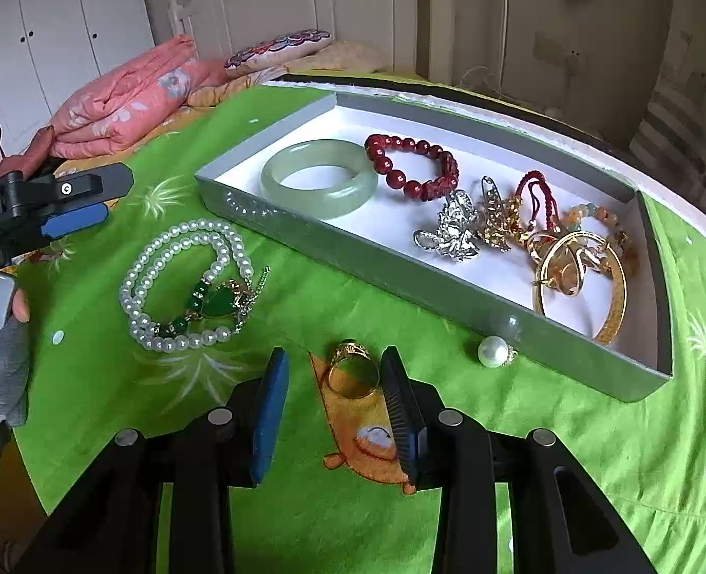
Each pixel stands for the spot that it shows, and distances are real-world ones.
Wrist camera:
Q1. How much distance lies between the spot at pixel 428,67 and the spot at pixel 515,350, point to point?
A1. Around 1.046m.

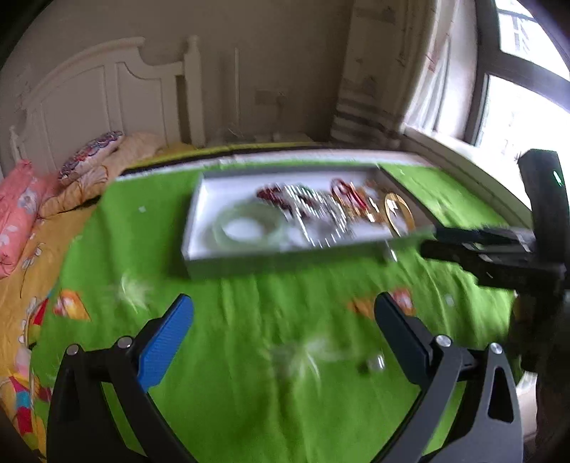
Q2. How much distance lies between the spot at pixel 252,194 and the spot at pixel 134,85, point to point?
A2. Around 1.012m.

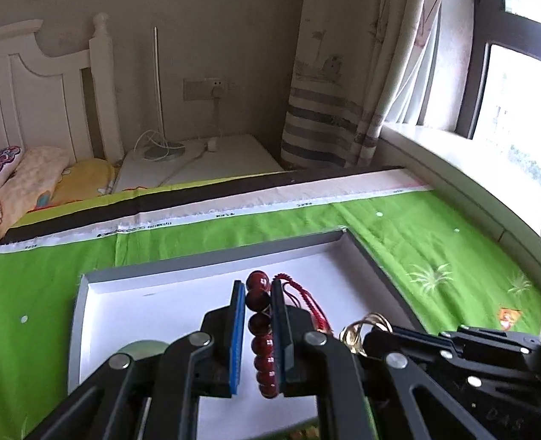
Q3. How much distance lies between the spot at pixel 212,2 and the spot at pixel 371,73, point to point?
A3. Around 0.622m.

